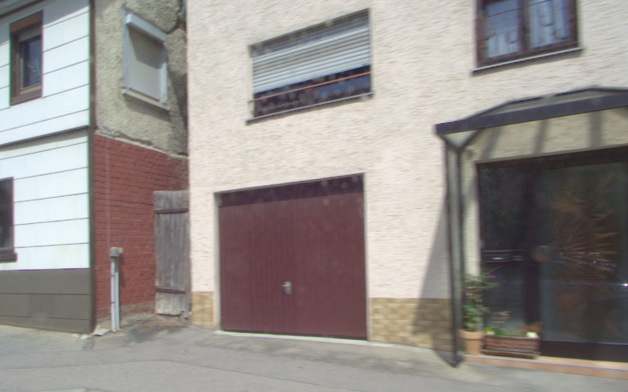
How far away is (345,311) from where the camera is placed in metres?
6.32

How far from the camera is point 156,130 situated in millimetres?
8290

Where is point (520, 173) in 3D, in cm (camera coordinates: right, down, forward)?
(221, -22, 546)

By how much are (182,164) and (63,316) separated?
3243 mm

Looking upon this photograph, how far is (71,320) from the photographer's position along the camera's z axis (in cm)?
685

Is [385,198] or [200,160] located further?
[200,160]

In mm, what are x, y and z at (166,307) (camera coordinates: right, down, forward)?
(-2406, 1733, 7715)

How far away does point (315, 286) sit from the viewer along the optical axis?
21.7 feet

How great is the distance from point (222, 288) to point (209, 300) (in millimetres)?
255

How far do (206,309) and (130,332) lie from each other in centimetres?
116

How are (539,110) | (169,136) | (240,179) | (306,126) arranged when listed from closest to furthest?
(539,110) → (306,126) → (240,179) → (169,136)

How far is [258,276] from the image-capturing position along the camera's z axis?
7048 millimetres

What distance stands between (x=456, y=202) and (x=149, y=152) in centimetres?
504

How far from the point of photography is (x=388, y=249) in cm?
606

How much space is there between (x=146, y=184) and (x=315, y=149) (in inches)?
121

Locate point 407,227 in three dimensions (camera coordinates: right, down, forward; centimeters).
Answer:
(113, 37, 600)

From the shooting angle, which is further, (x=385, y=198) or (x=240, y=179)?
(x=240, y=179)

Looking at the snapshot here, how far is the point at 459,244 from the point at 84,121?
5454 millimetres

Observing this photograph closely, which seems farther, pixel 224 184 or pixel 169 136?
pixel 169 136

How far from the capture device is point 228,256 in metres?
7.34

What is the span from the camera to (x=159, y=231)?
799 centimetres

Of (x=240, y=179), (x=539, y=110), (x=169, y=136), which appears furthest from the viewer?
(x=169, y=136)

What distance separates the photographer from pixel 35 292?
7255mm
